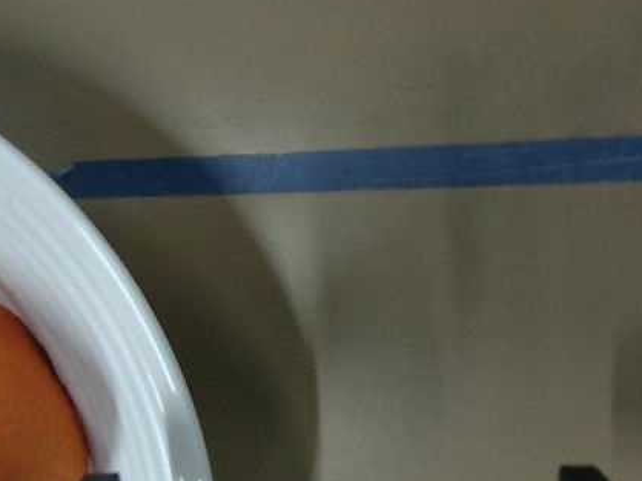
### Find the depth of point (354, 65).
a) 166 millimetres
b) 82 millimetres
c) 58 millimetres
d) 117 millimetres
a

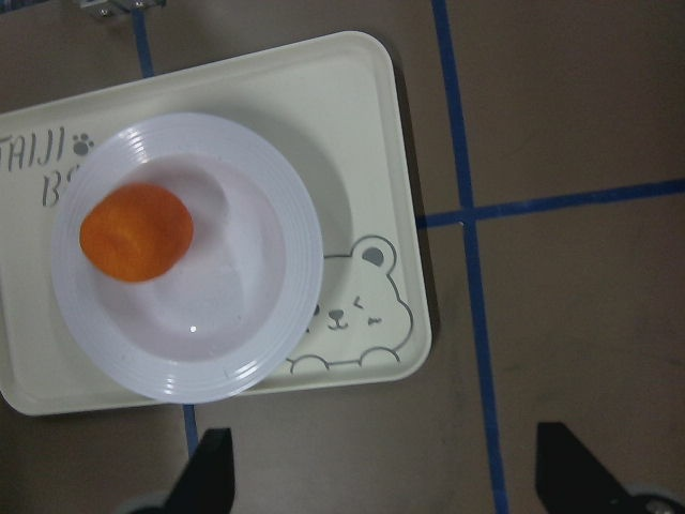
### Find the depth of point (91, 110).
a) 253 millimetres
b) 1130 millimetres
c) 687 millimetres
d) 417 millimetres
d

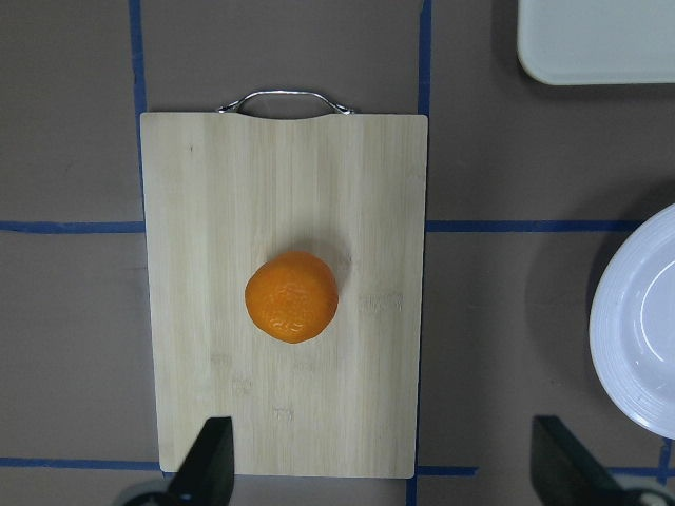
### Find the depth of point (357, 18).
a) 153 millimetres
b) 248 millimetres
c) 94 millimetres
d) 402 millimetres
d

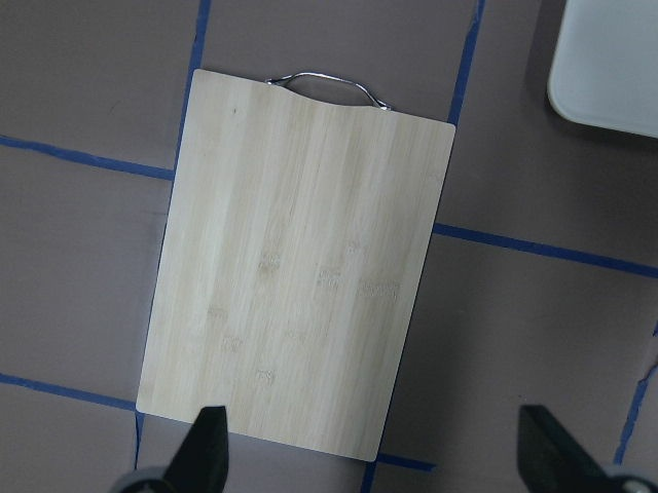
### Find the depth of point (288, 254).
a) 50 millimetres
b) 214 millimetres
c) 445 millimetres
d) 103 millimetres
c

